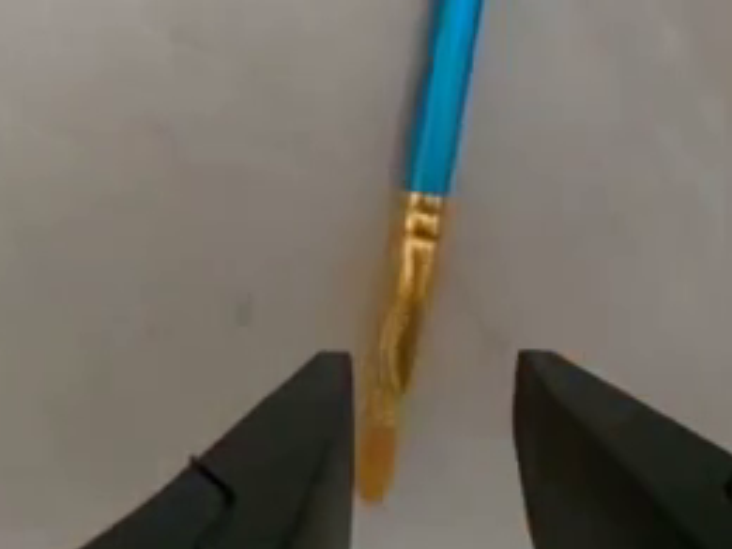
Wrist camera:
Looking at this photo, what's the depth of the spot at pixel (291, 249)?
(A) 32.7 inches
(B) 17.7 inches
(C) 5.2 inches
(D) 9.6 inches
C
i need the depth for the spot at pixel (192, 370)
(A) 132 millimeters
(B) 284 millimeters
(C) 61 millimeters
A
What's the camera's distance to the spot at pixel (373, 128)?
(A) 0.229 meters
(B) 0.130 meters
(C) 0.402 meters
B
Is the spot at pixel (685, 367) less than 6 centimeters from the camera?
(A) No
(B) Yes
A
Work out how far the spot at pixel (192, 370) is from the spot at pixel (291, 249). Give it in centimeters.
2.3 centimeters
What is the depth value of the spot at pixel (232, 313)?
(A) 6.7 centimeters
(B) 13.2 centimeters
B
